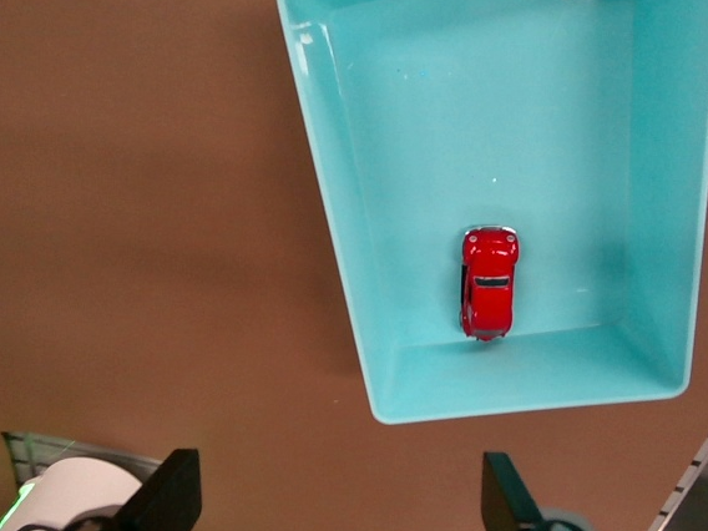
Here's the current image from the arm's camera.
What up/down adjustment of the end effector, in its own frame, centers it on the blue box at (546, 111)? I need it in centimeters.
up 17.1 centimeters
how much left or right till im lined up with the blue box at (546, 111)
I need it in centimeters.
right 14.5 centimeters
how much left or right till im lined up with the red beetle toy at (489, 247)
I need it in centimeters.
right 10.5 centimeters
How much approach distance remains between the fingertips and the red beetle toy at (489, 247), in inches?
9.5 inches
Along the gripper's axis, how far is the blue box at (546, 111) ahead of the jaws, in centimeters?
22.9 centimeters
